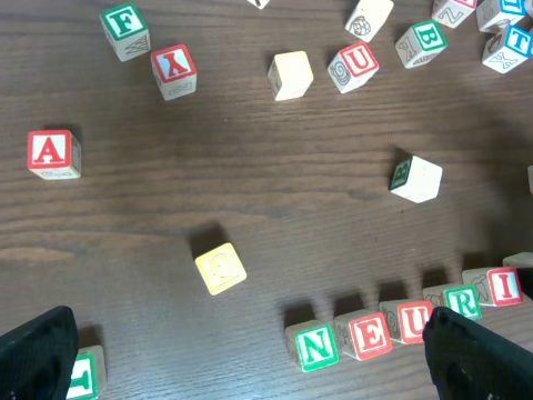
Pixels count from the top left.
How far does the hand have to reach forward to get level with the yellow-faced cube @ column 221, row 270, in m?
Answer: Roughly 0.148 metres ahead of the tips.
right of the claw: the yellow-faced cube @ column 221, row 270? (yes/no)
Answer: No.
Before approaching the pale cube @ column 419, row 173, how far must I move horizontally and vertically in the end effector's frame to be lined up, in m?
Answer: To center the pale cube @ column 419, row 173 on the tool axis, the gripper moves 0.150 metres right and 0.045 metres down.
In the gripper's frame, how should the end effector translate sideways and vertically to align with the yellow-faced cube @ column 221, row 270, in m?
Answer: Aligning the claw with the yellow-faced cube @ column 221, row 270 in the gripper frame takes 0.019 metres left and 0.093 metres down.
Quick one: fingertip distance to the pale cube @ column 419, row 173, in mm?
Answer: The fingertips are 272 millimetres from the pale cube @ column 419, row 173.
